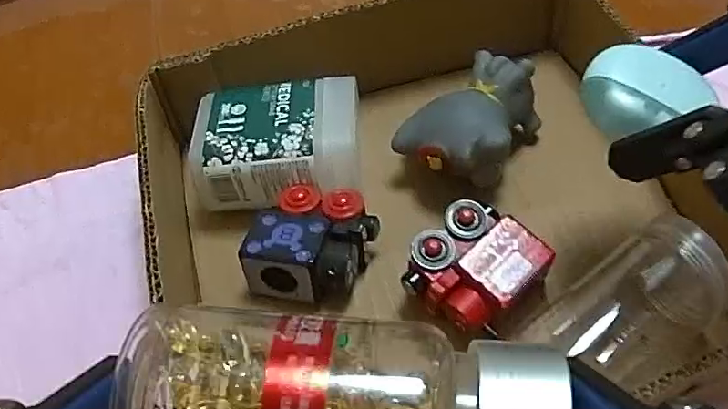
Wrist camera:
vertically in the picture, does the red toy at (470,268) go down or up to reach the cardboard box at (409,46)? Answer: Up
On the screen, to get to the grey toy animal, which vertical direction does the cardboard box at (409,46) need to take? Answer: Down
Is the red toy narrow enough for gripper fingers that max out at 20 millimeters? Return a boolean. Answer: False
